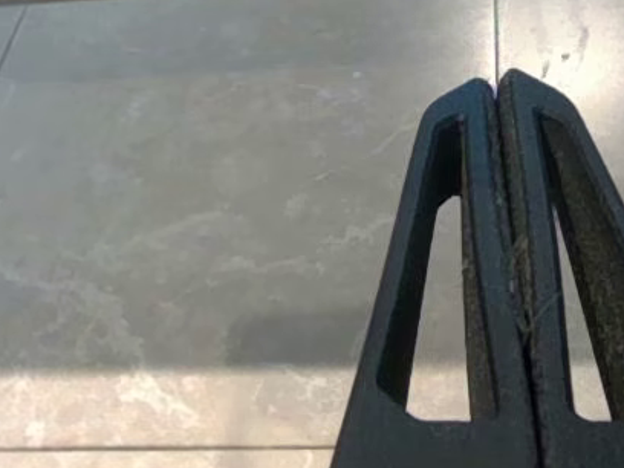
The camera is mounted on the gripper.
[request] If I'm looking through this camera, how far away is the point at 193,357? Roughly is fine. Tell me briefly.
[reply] The depth is 90 centimetres.
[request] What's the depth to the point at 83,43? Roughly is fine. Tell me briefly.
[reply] Close to 119 centimetres.
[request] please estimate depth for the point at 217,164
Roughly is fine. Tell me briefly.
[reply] About 103 centimetres from the camera.
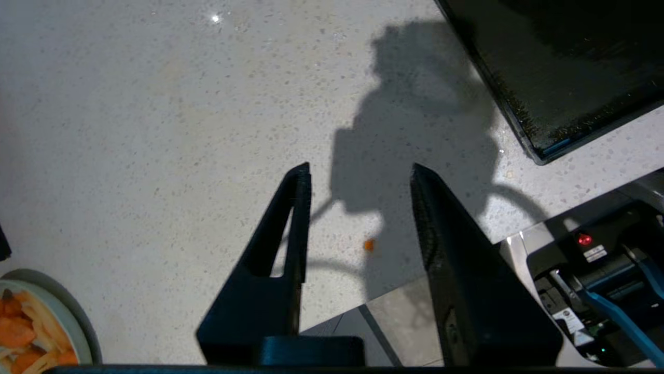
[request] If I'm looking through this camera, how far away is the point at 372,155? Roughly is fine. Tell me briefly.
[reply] The depth is 28 centimetres.
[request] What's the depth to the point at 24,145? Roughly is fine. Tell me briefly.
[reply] Close to 39 centimetres.
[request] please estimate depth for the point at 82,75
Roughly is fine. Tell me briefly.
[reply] About 35 centimetres from the camera.
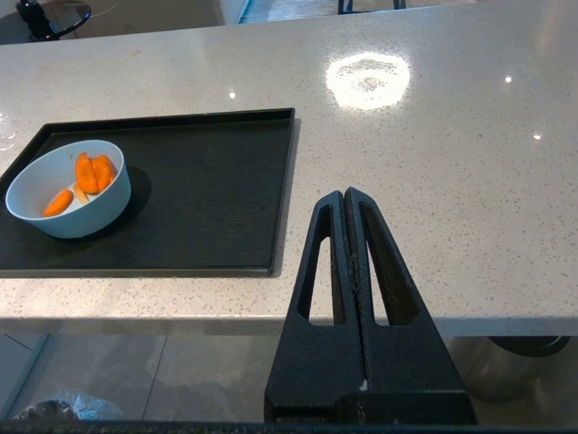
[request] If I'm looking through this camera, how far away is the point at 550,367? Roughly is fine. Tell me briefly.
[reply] The depth is 92 centimetres.
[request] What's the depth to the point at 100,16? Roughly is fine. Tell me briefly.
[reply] Close to 200 centimetres.
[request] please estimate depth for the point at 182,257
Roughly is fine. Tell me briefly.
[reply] About 39 centimetres from the camera.
